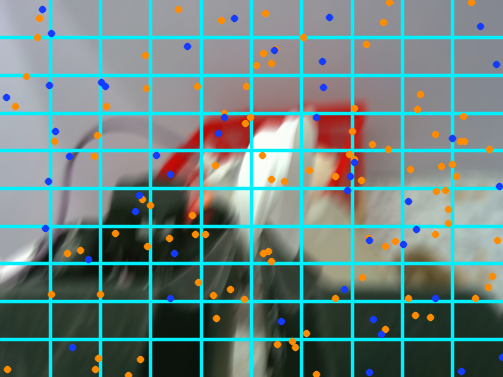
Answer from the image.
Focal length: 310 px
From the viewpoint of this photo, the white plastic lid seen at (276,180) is 13 centimeters away.
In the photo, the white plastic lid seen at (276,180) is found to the right of the gripper.
